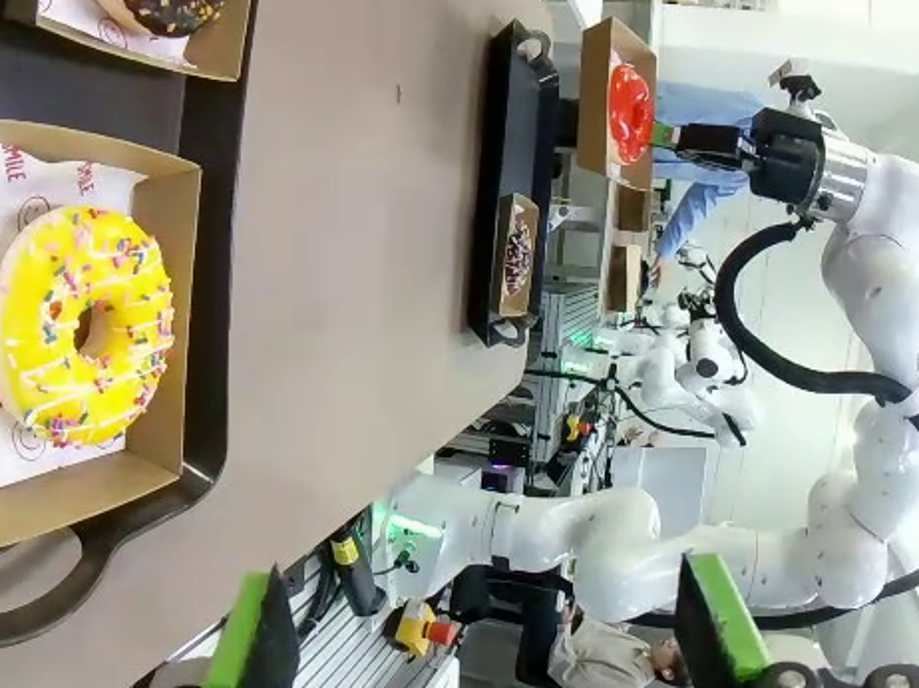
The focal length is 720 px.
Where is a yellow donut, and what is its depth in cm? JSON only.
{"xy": [84, 259], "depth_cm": 23.2}
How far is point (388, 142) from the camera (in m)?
0.590
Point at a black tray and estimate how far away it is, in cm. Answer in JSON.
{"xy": [522, 82], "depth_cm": 88.1}
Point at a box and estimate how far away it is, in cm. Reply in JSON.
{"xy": [0, 517], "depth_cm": 21.8}
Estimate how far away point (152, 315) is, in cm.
27.3
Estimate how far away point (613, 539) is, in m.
0.989
